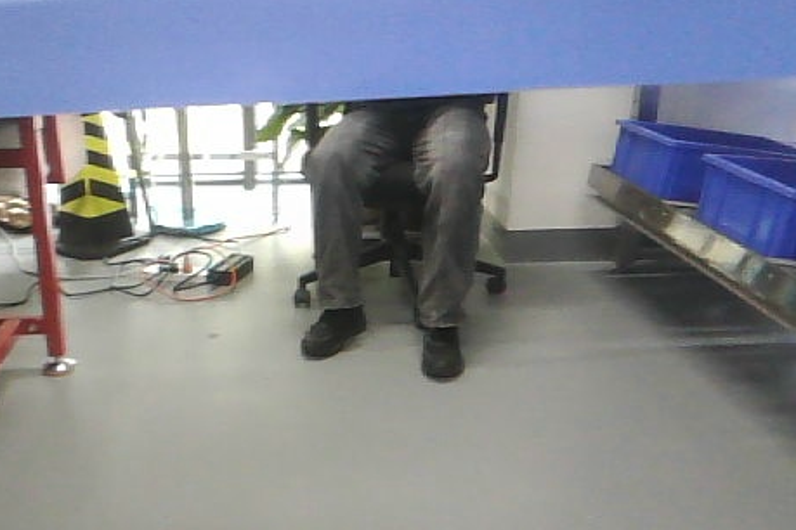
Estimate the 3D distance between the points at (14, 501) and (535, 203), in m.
1.914
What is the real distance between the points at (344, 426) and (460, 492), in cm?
35.2
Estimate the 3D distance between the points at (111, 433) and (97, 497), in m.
0.236
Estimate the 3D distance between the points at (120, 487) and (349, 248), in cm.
89.4
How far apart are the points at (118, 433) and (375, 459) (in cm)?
57.1
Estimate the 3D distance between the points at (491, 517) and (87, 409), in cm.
94.9
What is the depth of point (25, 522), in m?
1.617
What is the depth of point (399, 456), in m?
1.797
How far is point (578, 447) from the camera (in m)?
1.785
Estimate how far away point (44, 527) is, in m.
1.612
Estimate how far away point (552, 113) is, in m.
2.706
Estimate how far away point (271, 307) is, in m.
2.587
